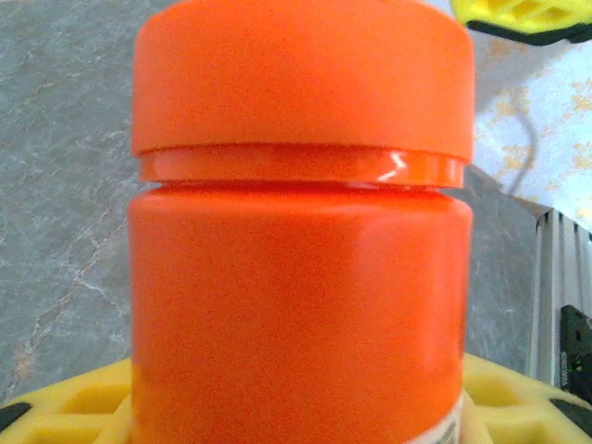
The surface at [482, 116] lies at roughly 0.588 metres from the camera.
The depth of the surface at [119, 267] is 0.285 metres.
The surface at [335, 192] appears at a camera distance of 0.049 metres.
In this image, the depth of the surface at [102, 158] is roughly 0.337 metres.
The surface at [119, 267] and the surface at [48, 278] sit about 0.048 metres from each other.
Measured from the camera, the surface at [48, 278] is 0.261 metres away.
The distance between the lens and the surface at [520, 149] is 0.588 metres.
